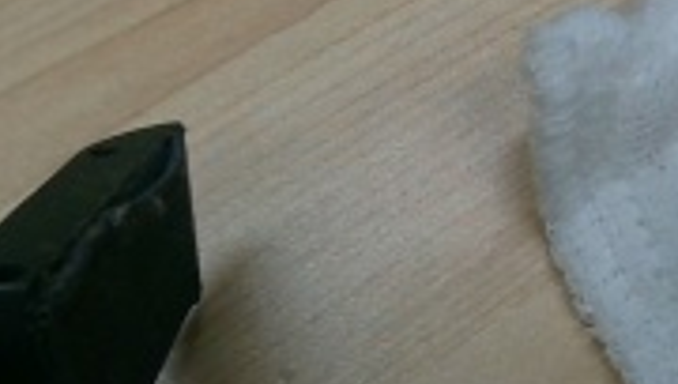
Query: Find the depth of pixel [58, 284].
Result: 0.066m.
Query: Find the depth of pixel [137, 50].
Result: 0.126m.
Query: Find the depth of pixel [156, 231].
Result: 0.083m.
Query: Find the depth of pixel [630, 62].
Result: 0.108m.
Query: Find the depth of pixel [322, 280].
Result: 0.107m.
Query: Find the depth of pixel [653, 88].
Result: 0.109m.
